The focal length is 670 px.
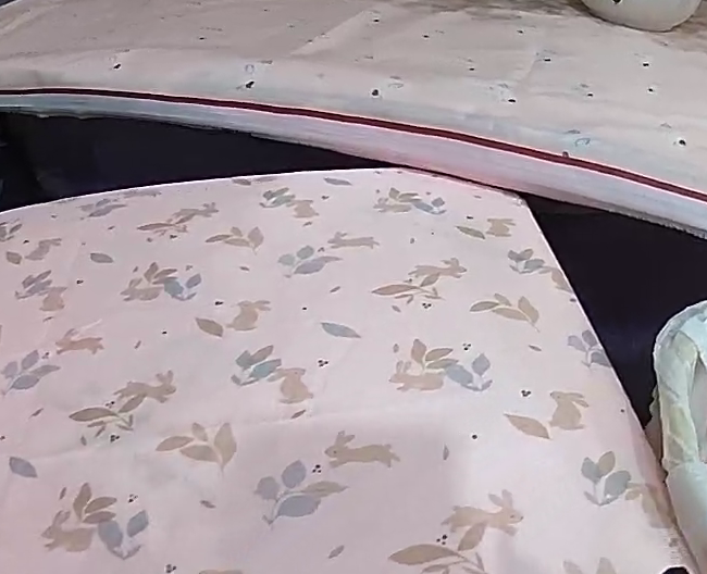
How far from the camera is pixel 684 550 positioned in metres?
0.214

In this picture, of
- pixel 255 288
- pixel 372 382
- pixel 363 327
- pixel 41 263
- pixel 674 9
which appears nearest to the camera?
pixel 372 382

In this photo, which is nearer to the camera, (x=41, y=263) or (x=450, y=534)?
(x=450, y=534)

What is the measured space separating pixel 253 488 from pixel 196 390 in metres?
0.063

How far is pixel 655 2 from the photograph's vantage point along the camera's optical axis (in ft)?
2.152

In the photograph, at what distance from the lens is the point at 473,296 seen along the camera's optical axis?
0.338 meters

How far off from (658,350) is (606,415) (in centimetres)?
4.5

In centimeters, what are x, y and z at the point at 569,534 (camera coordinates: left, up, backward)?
(-7.9, -9.0, -22.4)

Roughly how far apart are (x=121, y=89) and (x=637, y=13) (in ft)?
1.802

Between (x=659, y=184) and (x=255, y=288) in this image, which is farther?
(x=659, y=184)

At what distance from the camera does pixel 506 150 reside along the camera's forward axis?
42.5cm

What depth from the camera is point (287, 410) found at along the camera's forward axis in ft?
0.928

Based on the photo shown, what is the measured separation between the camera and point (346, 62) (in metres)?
0.517

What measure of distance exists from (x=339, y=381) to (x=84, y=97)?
0.405 metres

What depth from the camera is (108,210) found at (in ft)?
1.408

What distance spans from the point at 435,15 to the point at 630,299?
0.384 meters

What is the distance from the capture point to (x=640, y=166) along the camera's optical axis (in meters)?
0.397

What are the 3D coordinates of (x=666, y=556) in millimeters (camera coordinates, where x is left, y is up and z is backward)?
(-115, -97, -213)

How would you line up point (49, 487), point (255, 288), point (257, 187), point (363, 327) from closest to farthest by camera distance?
point (49, 487) → point (363, 327) → point (255, 288) → point (257, 187)

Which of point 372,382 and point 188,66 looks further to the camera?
point 188,66

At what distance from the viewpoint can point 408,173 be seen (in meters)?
0.459

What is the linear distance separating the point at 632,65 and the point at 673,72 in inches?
1.64

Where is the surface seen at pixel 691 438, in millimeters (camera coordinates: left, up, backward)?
(-135, -58, -238)
